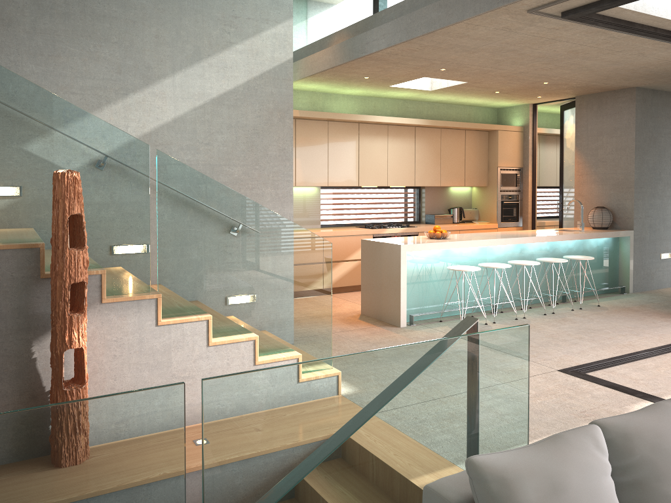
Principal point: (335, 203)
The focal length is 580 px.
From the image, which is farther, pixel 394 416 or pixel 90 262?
pixel 90 262

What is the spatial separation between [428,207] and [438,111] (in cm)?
165

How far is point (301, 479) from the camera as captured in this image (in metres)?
1.81

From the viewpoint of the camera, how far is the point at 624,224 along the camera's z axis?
8.43m

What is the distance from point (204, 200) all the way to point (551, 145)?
8522 mm

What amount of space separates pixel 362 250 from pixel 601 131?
14.5 ft

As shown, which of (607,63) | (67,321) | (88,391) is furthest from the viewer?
(607,63)

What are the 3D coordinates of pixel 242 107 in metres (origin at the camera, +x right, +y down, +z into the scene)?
(-0.86, -0.88, 5.31)

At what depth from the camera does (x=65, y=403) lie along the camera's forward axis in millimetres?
1470

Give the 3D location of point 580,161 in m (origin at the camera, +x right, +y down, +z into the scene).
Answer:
(3.83, -0.65, 9.04)

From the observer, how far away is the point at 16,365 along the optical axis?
3.21 meters

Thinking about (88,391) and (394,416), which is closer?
(394,416)

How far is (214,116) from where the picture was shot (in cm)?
518

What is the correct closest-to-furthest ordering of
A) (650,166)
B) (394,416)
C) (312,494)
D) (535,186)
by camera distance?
(312,494), (394,416), (650,166), (535,186)

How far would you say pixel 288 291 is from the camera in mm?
4123

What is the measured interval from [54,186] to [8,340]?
89 centimetres

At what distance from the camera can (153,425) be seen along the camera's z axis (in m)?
1.58

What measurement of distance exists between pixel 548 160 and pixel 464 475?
9.94 metres

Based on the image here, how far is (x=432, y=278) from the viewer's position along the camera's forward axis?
264 inches

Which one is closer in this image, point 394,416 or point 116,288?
point 394,416

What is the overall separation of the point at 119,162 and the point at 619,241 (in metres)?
7.35

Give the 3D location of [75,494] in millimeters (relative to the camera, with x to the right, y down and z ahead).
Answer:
(-668, 747, 1485)

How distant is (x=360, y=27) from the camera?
22.6 ft
